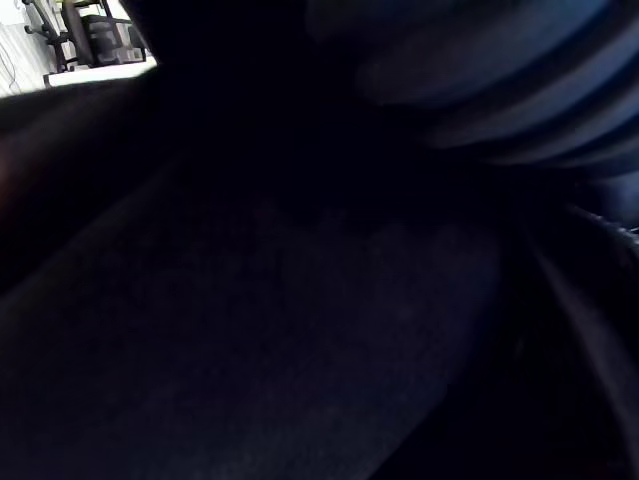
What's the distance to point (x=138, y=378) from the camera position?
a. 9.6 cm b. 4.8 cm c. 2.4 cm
b. 4.8 cm

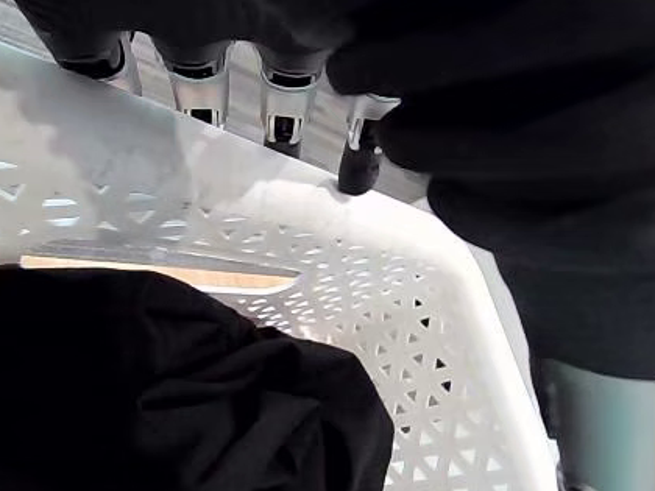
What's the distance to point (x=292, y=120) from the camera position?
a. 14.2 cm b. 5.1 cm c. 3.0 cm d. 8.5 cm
a. 14.2 cm

